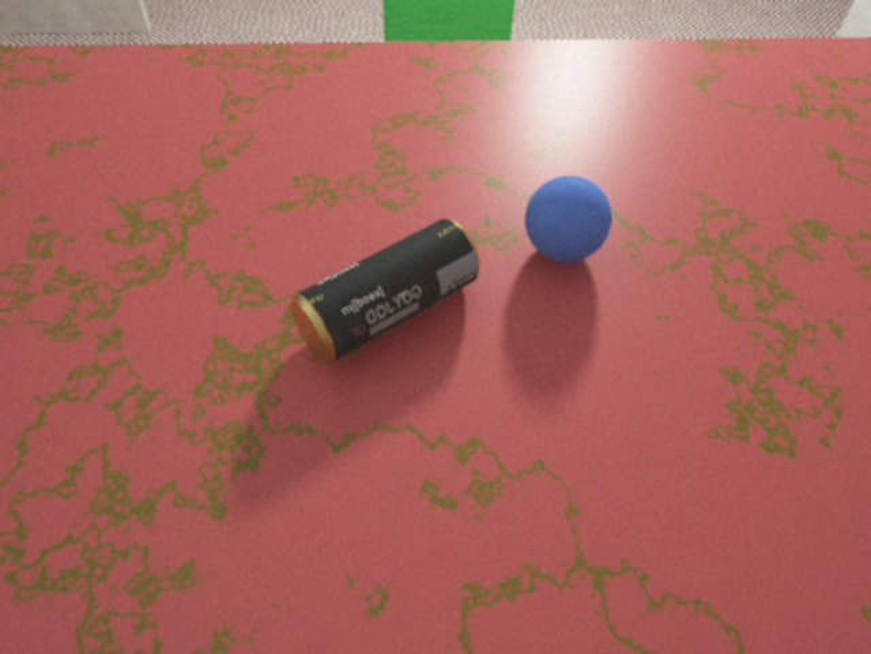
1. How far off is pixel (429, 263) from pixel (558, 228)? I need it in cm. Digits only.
10.2
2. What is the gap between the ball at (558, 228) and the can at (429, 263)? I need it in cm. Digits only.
5.0
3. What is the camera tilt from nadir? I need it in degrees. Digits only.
39
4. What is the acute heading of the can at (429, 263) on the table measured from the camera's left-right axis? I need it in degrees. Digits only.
38
